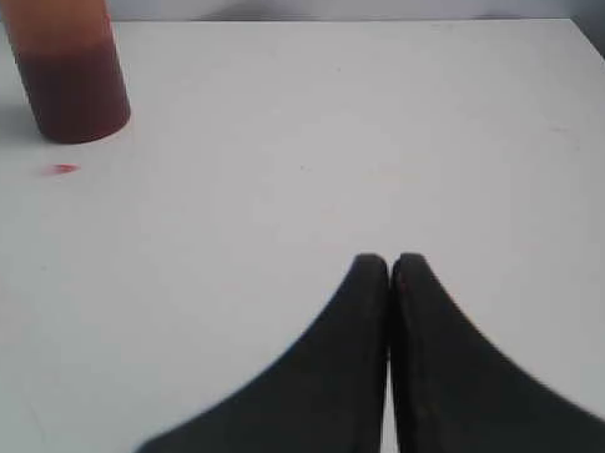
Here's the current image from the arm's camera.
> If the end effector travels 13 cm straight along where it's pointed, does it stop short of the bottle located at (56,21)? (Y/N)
Y.
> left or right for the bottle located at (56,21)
left
